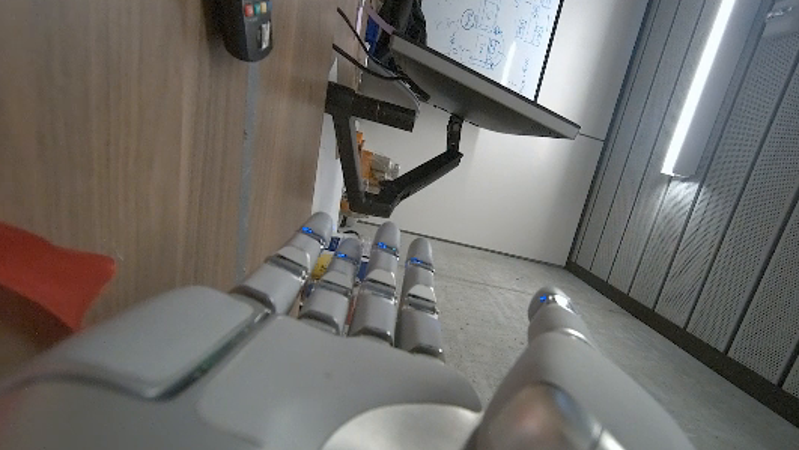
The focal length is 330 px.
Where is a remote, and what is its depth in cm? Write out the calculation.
Position in the image: (252, 39)
Endpoints: (221, 19), (269, 18)
Size in pixels = √((269 − 221)² + (19 − 18)²) = 48 px
Physical size ≈ 3.0 cm
Depth = focal length × physical size ÷ size in pixels = 330 × 3.0 ÷ 48 = 20.6 cm
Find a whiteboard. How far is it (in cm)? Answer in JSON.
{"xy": [489, 14], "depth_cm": 181.9}
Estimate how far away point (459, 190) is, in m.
2.283
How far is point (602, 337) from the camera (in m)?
1.403
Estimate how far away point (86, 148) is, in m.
0.134
